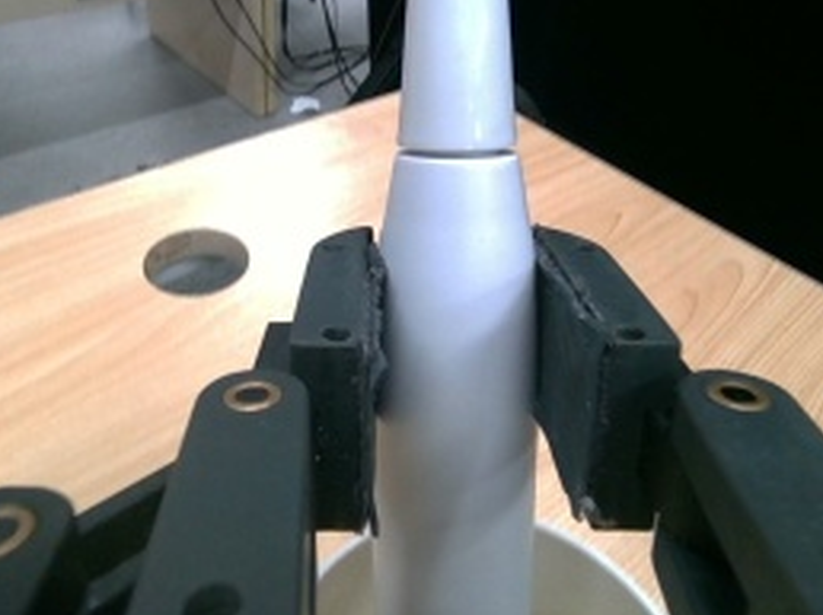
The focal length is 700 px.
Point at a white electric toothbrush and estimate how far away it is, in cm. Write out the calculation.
Pixel: (457, 428)
Edges: (380, 247), (530, 250)
Size in pixels = √((530 − 380)² + (250 − 247)²) = 150 px
Actual size ≈ 2.0 cm
Distance from the camera = focal length × actual size ÷ size in pixels = 700 × 2.0 ÷ 150 = 9.3 cm
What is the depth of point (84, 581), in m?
0.061
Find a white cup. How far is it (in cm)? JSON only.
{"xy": [588, 594], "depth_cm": 13.3}
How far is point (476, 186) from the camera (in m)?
0.090
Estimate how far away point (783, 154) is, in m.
0.721
